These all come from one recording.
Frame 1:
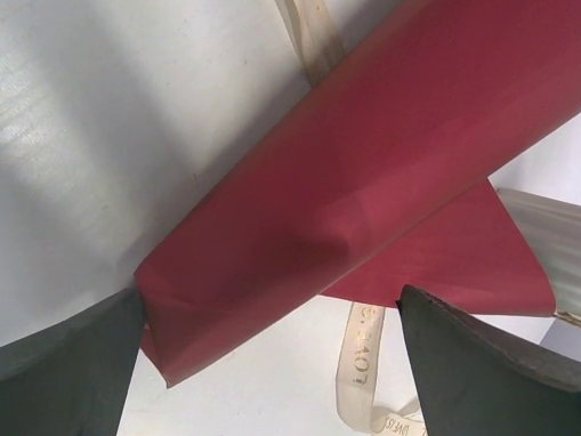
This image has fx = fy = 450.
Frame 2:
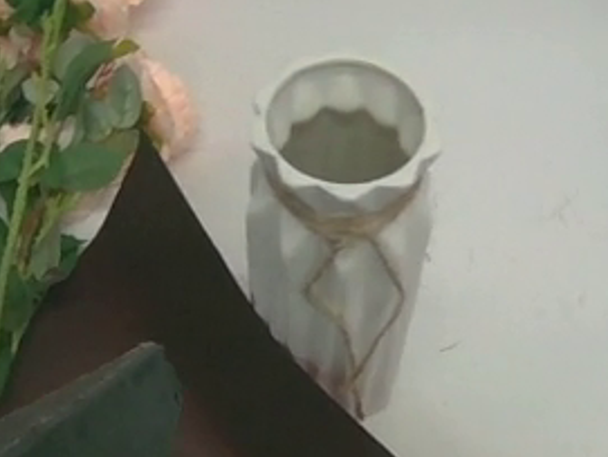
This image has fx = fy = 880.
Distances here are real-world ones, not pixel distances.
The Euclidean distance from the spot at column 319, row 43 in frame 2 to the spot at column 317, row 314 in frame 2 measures 342 mm.
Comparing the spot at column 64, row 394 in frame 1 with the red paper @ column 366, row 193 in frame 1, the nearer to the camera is the spot at column 64, row 394 in frame 1.
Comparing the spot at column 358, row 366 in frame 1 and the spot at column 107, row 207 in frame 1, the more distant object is the spot at column 358, row 366 in frame 1.
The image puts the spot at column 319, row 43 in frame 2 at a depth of 666 mm.
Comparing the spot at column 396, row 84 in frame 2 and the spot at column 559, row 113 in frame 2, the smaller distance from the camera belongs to the spot at column 396, row 84 in frame 2.
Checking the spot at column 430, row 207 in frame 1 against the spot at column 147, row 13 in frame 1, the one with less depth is the spot at column 147, row 13 in frame 1.
